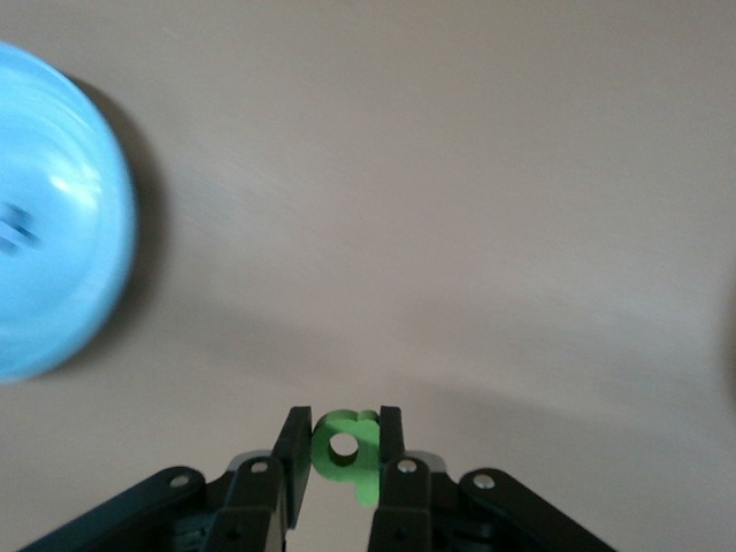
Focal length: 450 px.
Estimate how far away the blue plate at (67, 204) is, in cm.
26.0
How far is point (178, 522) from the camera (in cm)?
10.4
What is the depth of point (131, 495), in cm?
10.4
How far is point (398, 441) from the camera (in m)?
0.135
